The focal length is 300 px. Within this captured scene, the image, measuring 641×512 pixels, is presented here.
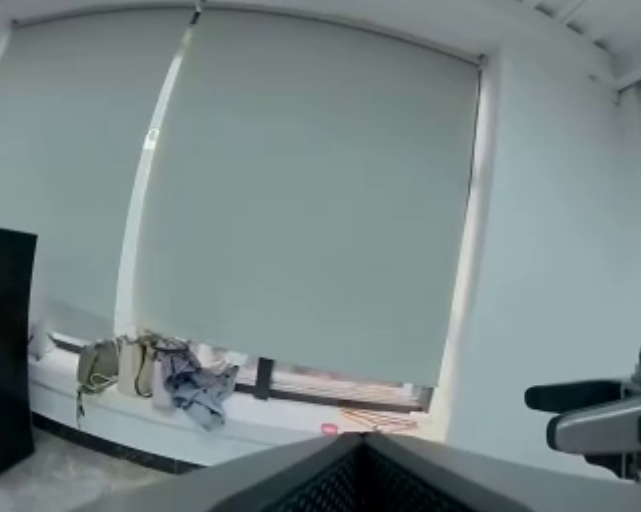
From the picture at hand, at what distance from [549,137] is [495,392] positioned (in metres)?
1.461

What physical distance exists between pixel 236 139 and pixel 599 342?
7.843 ft

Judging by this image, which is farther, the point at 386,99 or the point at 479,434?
the point at 386,99

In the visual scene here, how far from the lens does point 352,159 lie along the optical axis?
1.542m

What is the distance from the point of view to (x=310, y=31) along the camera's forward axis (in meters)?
1.588

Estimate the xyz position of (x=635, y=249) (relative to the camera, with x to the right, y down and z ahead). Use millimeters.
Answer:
(1899, -80, 1271)

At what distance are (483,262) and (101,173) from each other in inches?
83.24

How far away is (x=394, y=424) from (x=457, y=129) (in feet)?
5.492

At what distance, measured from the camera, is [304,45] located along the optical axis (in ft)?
5.192

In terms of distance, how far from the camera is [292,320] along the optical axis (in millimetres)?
1501

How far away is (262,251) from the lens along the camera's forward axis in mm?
1520

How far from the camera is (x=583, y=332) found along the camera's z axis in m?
1.313

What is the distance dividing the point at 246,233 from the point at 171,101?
2.952 ft

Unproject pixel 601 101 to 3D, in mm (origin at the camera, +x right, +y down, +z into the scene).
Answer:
(1840, -1103, 1421)

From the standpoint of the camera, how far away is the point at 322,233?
152.1 centimetres

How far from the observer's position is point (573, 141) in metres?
1.390

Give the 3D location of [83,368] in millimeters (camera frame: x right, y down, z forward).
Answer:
(-1150, 510, 1219)

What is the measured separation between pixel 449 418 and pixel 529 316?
0.681 metres

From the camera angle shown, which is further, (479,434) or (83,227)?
(83,227)

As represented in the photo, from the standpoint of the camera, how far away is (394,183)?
1534mm

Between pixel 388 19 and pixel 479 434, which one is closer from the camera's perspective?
pixel 479 434
